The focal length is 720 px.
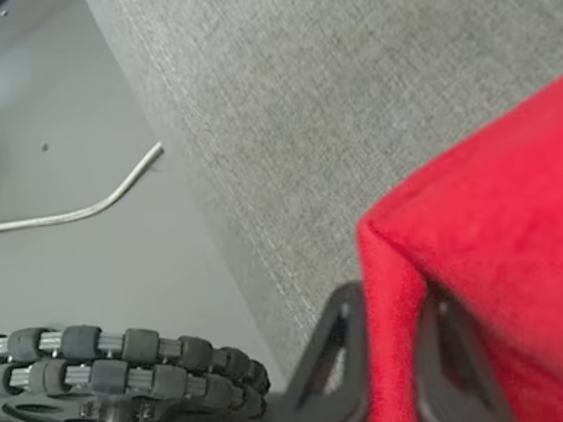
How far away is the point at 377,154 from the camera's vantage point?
0.20 meters

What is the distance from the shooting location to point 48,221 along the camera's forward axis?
34.50 inches

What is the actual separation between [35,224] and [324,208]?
0.74m

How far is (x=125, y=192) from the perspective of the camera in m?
0.83

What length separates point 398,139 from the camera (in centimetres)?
19.9

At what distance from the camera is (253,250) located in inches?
8.90

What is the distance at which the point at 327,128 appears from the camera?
0.22m

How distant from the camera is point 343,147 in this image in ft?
0.69

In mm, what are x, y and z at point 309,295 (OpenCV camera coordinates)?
(8, 24, 203)

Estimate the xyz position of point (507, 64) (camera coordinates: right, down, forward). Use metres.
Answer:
(0.060, -0.040, 0.186)

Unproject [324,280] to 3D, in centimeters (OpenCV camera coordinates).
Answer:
(1.2, 2.0, 20.1)

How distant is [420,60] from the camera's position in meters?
0.20

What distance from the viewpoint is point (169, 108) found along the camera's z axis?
270mm
